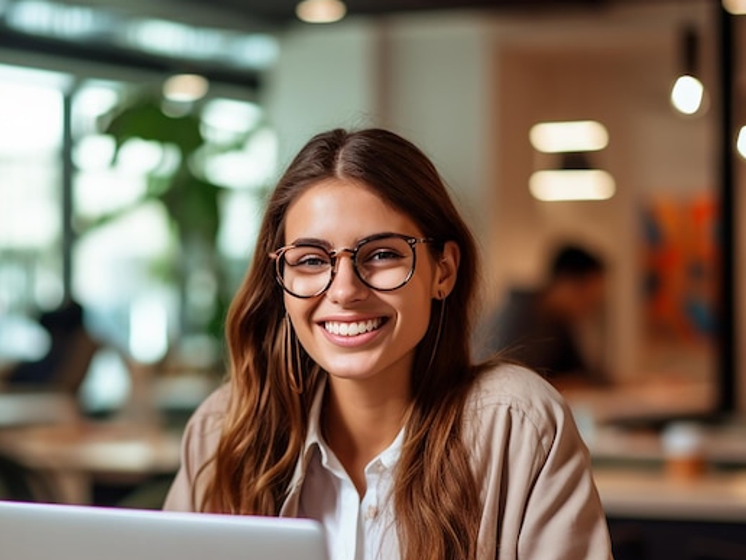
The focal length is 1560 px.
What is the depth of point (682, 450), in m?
4.996
